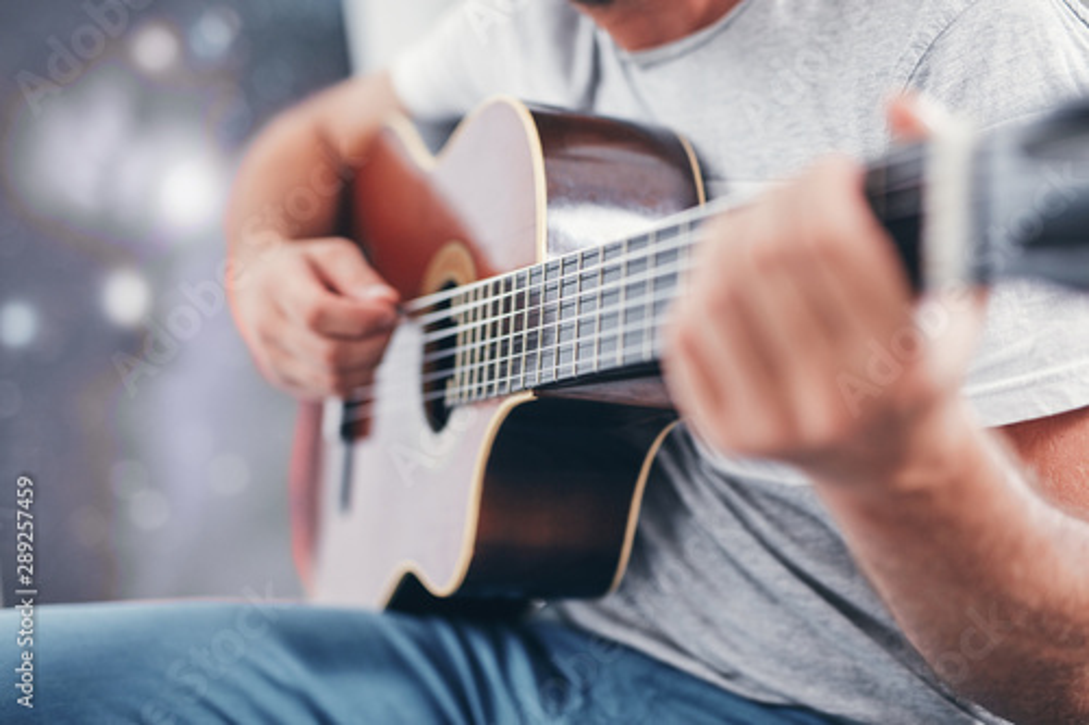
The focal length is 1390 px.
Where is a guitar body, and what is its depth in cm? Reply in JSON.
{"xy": [502, 449], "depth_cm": 100.7}
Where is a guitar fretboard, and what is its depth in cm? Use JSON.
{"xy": [604, 303], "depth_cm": 82.5}
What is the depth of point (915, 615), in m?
0.77
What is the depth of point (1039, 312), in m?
0.81
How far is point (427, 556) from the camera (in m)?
1.09
